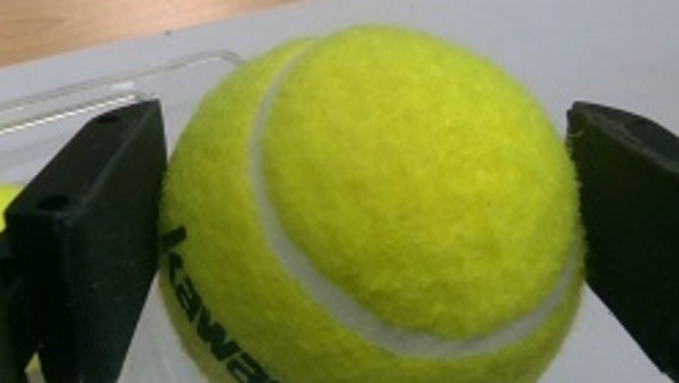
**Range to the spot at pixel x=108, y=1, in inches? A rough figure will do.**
Approximately 16 inches.

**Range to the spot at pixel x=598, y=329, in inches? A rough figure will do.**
Approximately 10 inches.

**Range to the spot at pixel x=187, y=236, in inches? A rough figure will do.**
Approximately 3 inches.

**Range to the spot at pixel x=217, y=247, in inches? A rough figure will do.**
Approximately 3 inches.

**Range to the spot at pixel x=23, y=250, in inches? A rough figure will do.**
Approximately 3 inches.

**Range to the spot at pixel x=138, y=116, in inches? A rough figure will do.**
Approximately 4 inches.

